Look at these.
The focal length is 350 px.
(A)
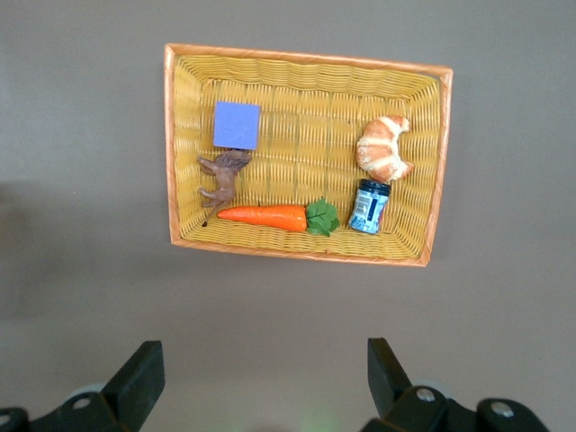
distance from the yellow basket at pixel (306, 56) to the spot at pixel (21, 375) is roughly 74.4 cm
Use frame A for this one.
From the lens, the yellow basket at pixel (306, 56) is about 46.0 cm away.
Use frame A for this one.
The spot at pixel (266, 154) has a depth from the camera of 55.3 cm.
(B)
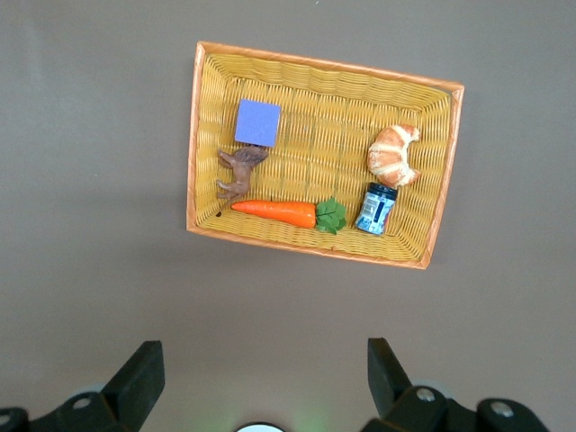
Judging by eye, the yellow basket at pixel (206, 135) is 54.2 cm from the camera.
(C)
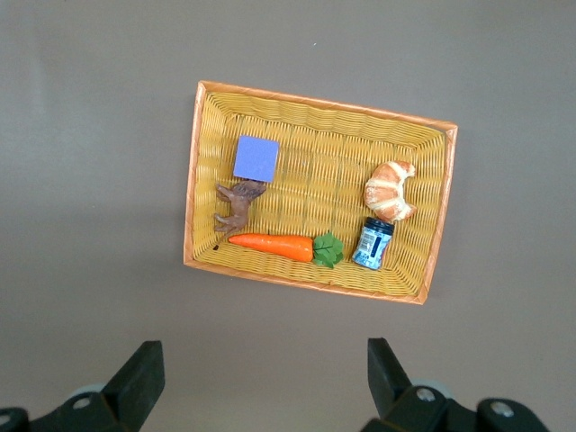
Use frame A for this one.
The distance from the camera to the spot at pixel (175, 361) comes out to 62.9 cm.
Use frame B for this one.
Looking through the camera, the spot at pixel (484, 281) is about 62.4 cm away.
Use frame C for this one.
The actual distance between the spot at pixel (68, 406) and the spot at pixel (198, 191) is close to 45.6 cm.
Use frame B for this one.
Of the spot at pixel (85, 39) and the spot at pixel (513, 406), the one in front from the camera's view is the spot at pixel (513, 406).
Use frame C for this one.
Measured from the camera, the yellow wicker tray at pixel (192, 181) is 52.7 cm away.
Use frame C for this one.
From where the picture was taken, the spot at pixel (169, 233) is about 60.4 cm away.
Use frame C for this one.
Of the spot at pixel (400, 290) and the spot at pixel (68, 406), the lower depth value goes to the spot at pixel (68, 406).
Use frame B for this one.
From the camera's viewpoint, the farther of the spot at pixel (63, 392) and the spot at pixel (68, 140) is the spot at pixel (63, 392).
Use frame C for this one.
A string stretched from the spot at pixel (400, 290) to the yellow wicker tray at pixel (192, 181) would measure 37.6 cm.
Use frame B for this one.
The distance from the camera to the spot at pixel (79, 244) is 62.2 cm.
